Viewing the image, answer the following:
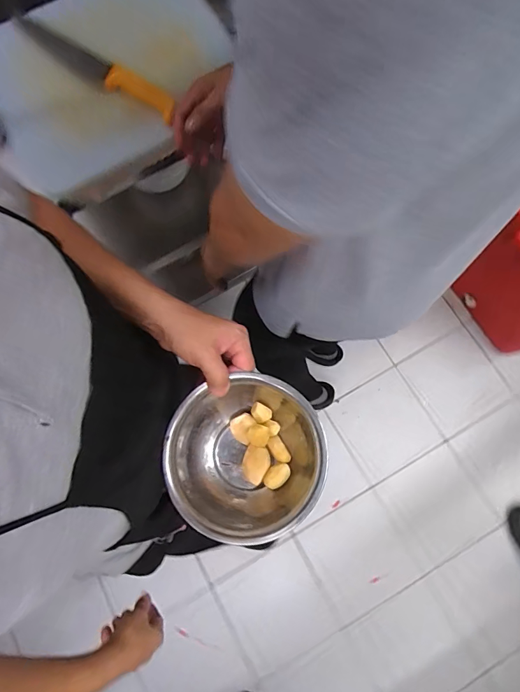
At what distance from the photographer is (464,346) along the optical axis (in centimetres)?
135.4

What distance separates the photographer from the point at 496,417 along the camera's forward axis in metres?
1.309

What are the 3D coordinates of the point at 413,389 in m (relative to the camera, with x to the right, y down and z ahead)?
(0.531, 0.150, 1.358)

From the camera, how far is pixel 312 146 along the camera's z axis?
17.9cm

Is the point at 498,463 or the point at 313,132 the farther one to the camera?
the point at 498,463

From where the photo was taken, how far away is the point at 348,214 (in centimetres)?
20.8

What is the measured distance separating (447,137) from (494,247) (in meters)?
1.101

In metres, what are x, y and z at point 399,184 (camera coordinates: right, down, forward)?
(0.066, -0.076, 0.185)

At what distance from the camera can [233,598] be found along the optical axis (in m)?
1.214

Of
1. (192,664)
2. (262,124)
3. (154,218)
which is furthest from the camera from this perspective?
(192,664)

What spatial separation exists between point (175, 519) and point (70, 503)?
1.275ft

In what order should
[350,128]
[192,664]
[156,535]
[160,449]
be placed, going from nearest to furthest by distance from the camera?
[350,128] → [160,449] → [156,535] → [192,664]

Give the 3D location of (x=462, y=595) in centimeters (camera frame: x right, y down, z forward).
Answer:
(61.8, 76.4, 119.9)

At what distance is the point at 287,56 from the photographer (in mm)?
153

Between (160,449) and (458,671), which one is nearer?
(160,449)

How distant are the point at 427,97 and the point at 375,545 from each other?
133.6 centimetres

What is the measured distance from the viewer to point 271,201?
0.751 feet

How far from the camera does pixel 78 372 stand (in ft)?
0.927

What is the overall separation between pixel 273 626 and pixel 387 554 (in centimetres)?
41.2

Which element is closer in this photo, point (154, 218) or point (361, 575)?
point (154, 218)

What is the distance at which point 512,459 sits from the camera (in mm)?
1273

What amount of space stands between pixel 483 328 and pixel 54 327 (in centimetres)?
139.3

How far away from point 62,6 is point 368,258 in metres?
0.719
